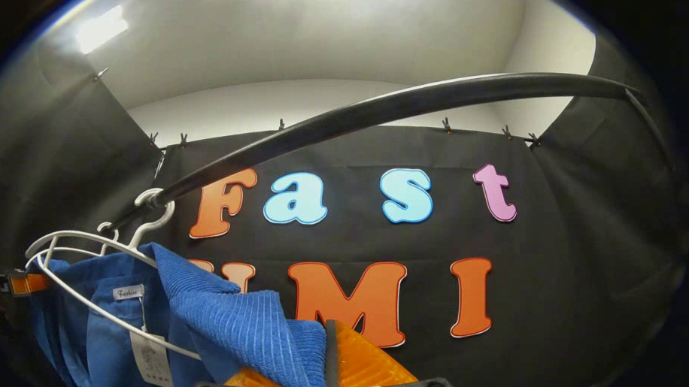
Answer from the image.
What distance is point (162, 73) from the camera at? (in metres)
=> 1.555
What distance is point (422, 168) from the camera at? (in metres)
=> 0.975
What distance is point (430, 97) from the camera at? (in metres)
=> 0.121
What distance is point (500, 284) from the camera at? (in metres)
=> 0.671
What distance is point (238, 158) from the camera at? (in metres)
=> 0.170
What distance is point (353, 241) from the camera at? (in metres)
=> 0.791
